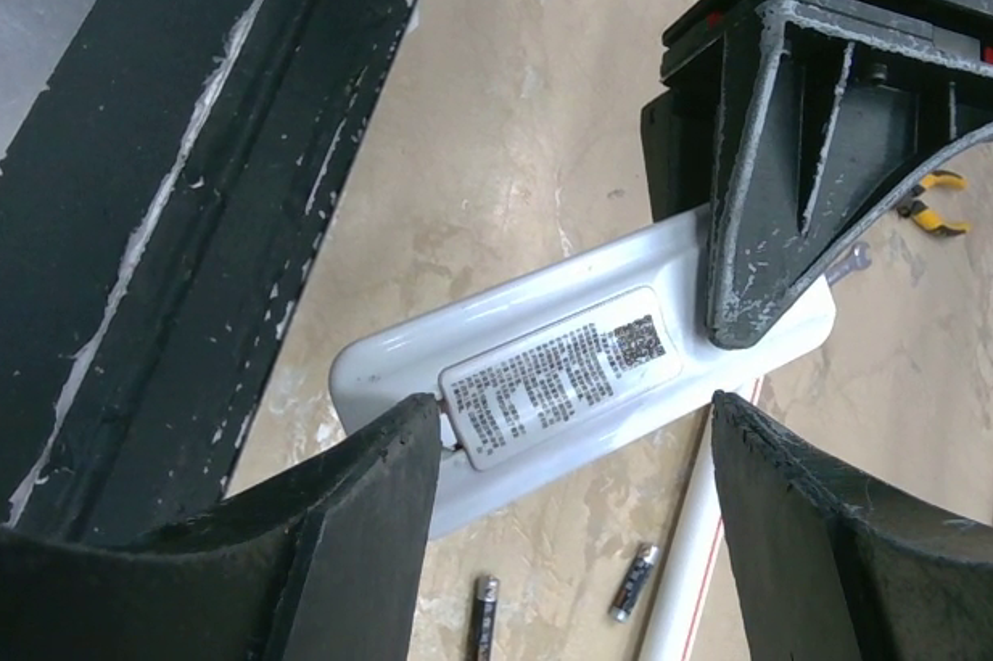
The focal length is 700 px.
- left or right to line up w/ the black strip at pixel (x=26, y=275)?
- left
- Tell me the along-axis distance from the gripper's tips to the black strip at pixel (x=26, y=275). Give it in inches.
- 3.4 in
